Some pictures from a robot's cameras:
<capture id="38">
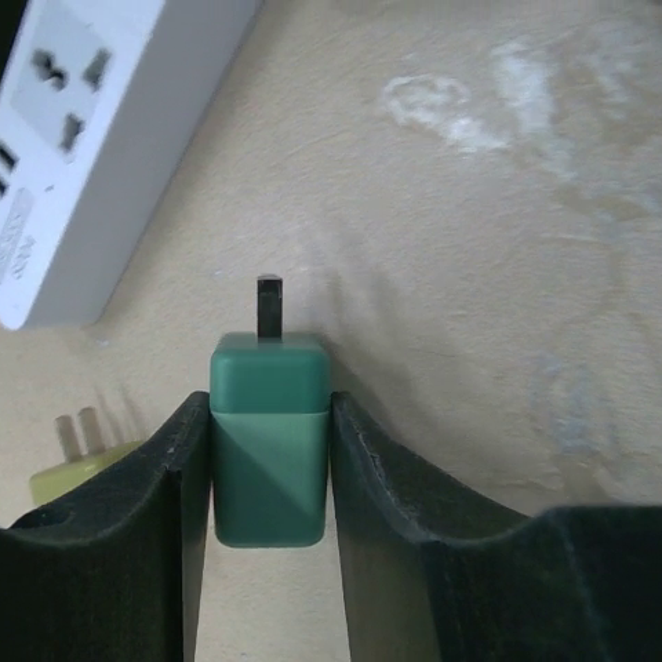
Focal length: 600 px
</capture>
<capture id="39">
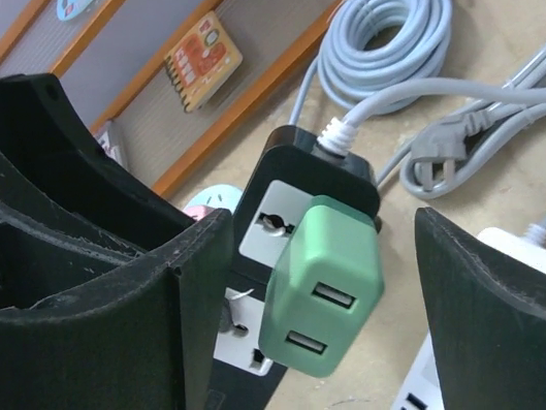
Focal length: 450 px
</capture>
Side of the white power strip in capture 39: right.
